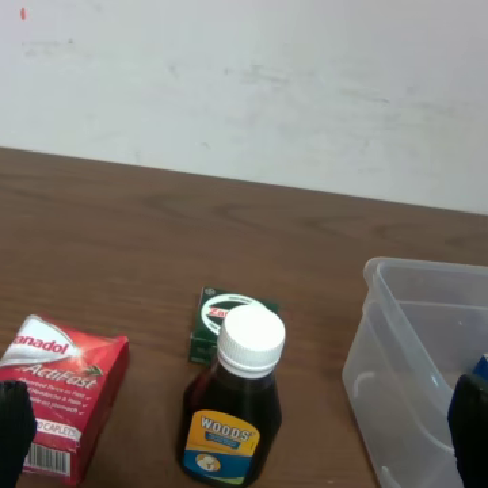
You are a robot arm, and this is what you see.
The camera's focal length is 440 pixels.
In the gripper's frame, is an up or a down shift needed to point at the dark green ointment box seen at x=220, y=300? Down.
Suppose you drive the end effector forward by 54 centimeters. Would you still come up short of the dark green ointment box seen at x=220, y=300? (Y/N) N.
